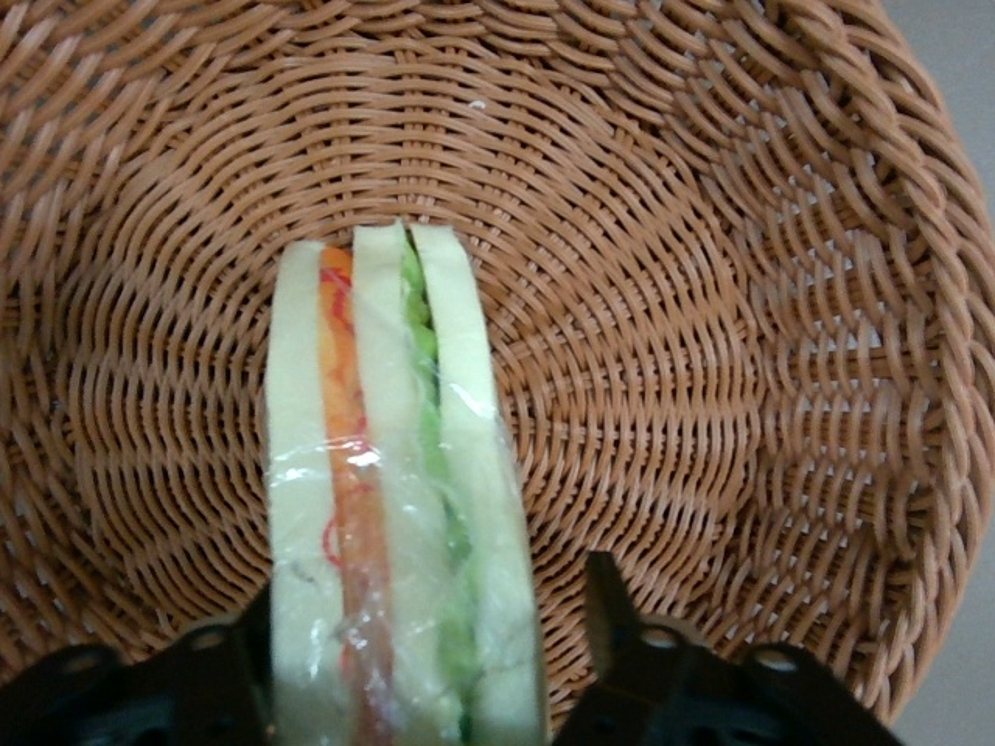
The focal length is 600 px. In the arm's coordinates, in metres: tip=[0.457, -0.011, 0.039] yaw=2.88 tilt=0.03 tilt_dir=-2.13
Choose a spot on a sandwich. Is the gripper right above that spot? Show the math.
Sandwich: pixel (423, 610)
Where the gripper would land: (456, 574)
Error right in the image ~ -0.003 m
Error up in the image ~ 0.018 m (measured parallel to the ground, though from here the point appears below the landing spot)
Image right, in the arm's axes = (cos(yaw), sin(yaw)) = (cos(2.88), sin(2.88)) = (-0.966, 0.259)
Image up, in the arm's axes = (-sin(yaw), cos(yaw)) = (-0.259, -0.966)
Move = error right * image right + error up * image up = -0.003 * (-0.966, 0.259) + 0.018 * (-0.259, -0.966) = (-0.002, -0.018) m
Goal = tip + move = (0.457, -0.011) + (-0.002, -0.018) = (0.455, -0.029) m
Distance to move = sqrt((-0.002)**2 + (-0.018)**2) = 0.018 m
Lined up (within 0.02 m)? 0.018 < 0.02, so yes
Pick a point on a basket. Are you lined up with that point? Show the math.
Basket: pixel (700, 311)
Where the gripper would land: (456, 574)
Error right in the image ~ 0.073 m
Error up in the image ~ 0.069 m
Image right, in the arm's axes = (cos(yaw), sin(yaw)) = (cos(2.88), sin(2.88)) = (-0.966, 0.259)
Image up, in the arm's axes = (-sin(yaw), cos(yaw)) = (-0.259, -0.966)
Move = error right * image right + error up * image up = 0.073 * (-0.966, 0.259) + 0.069 * (-0.259, -0.966) = (-0.088, -0.048) m
Goal = tip + move = (0.457, -0.011) + (-0.088, -0.048) = (0.369, -0.059) m
Distance to move = sqrt((-0.088)**2 + (-0.048)**2) = 0.100 m
Lined up (within 0.02 m)? 0.100 >= 0.02, so no
